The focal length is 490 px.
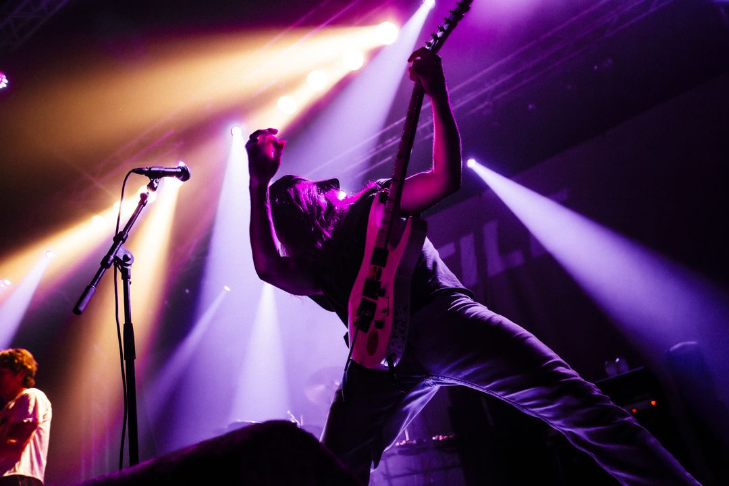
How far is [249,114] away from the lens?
21.3ft

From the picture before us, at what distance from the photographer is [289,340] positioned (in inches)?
315

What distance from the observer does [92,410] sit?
25.7 ft

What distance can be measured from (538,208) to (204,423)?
610cm

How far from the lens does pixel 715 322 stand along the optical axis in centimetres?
484

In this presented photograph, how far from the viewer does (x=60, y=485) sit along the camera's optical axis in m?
7.11

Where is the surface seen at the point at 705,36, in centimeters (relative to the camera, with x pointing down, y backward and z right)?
(-223, -527, 369)

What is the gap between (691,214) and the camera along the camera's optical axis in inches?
208

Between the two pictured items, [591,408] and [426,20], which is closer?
[591,408]

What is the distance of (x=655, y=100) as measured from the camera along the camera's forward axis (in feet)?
19.0

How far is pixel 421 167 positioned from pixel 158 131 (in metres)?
3.73

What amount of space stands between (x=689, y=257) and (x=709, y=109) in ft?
5.49

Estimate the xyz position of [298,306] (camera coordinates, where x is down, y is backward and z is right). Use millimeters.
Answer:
(1069, -8250, -1115)

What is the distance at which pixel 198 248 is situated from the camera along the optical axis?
330 inches

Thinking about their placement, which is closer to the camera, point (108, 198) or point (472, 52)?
point (472, 52)

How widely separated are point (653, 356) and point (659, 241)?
1276mm

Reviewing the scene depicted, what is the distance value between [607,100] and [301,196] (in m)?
4.87

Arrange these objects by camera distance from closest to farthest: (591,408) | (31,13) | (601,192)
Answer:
(591,408)
(31,13)
(601,192)

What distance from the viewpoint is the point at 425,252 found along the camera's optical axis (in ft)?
7.15

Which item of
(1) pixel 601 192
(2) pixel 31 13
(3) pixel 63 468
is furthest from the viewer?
(3) pixel 63 468

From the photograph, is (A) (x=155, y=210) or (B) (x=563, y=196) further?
(A) (x=155, y=210)

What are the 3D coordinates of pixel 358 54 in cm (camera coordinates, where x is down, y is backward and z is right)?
(-230, -594, -8)

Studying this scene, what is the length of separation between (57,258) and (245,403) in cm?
387
